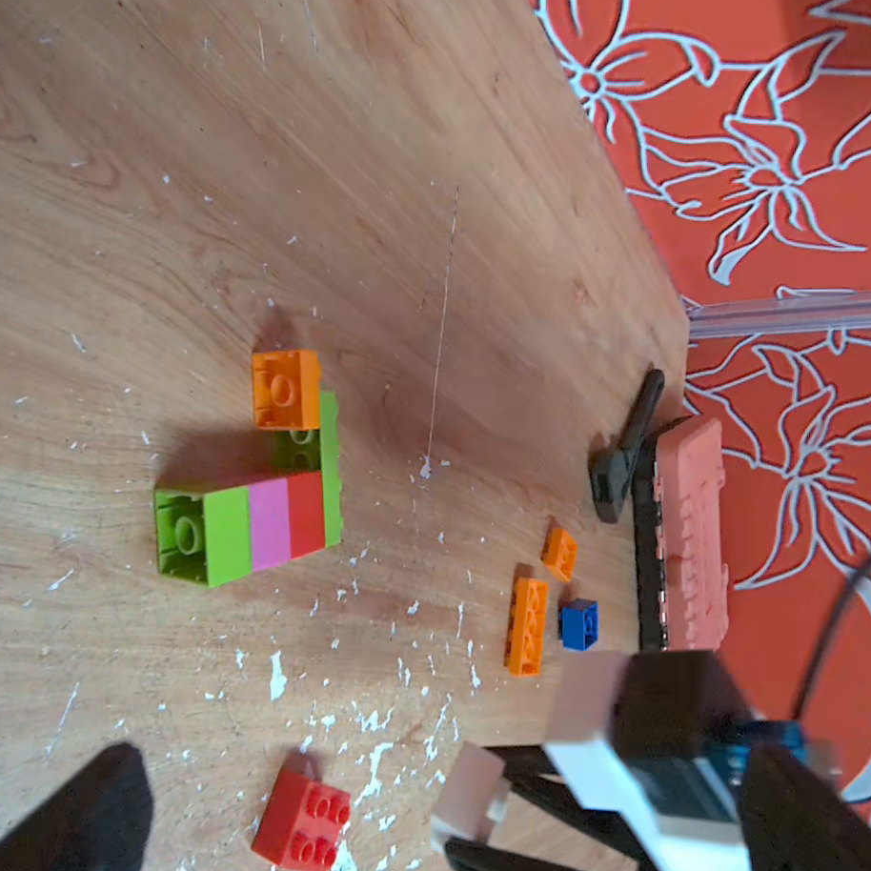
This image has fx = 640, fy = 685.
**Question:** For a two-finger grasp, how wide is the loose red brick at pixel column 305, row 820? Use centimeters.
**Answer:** About 3.7 centimeters.

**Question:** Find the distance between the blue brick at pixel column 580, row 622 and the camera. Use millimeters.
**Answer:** About 529 millimeters from the camera.

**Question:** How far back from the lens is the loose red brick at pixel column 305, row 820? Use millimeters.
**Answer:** The camera is 281 millimeters from the loose red brick at pixel column 305, row 820.

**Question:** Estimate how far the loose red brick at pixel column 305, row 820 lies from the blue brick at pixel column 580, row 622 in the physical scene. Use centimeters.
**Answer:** It comes to 30.3 centimeters.

